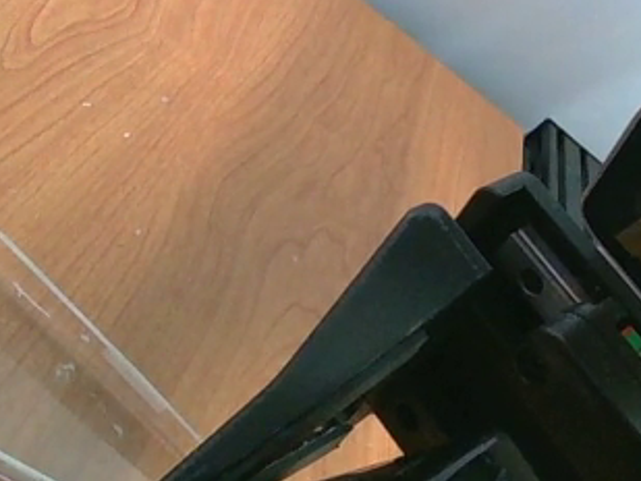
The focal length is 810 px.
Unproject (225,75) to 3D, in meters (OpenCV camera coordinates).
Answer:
(-0.055, -0.097, 0.490)

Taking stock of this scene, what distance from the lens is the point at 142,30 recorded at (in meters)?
0.469

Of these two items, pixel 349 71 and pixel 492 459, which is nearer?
pixel 492 459

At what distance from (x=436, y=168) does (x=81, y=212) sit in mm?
279

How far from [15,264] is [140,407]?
2.92 inches

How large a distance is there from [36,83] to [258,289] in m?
0.141

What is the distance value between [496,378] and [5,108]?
0.947 feet

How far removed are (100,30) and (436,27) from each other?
0.350 m

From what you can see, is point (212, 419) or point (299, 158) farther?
point (299, 158)

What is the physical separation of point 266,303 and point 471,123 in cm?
32.0

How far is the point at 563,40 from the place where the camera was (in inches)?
27.32

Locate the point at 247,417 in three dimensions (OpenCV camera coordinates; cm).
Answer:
(-1.2, 2.9, 13.6)

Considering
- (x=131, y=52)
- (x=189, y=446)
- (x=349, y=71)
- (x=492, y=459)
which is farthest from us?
(x=349, y=71)

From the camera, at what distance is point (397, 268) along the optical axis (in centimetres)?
14.7

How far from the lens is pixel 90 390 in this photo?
31.5 cm

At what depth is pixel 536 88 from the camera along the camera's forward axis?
72.6cm

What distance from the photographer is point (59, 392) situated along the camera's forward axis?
307 millimetres

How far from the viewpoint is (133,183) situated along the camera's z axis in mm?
393

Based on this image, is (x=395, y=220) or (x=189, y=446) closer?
(x=189, y=446)

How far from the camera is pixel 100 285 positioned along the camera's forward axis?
0.347m

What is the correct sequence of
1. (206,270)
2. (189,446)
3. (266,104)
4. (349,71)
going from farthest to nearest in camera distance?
1. (349,71)
2. (266,104)
3. (206,270)
4. (189,446)

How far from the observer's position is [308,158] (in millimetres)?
487

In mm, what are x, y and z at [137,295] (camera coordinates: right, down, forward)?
(-77, 24, 355)
